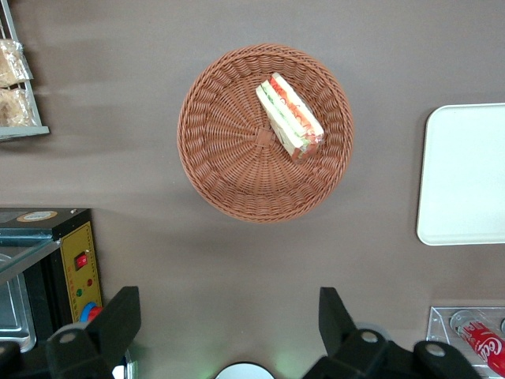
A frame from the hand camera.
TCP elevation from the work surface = 43 cm
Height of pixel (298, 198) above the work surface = 3 cm
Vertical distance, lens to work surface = 57 cm
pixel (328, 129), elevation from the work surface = 2 cm
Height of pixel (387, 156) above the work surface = 0 cm
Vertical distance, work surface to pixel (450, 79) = 0 cm
